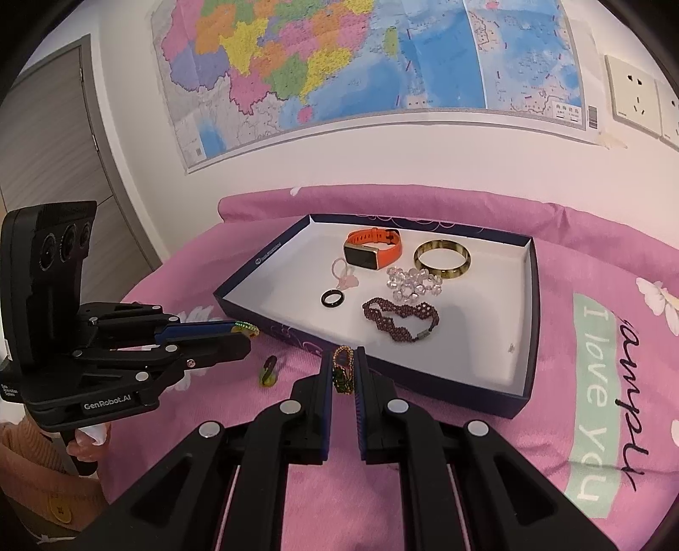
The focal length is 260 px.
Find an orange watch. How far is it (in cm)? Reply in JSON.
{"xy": [359, 255], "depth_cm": 27.6}
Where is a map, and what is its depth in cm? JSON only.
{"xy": [298, 75], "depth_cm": 30.2}
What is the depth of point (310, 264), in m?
0.313
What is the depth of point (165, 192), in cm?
80.7
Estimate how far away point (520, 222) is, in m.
0.263
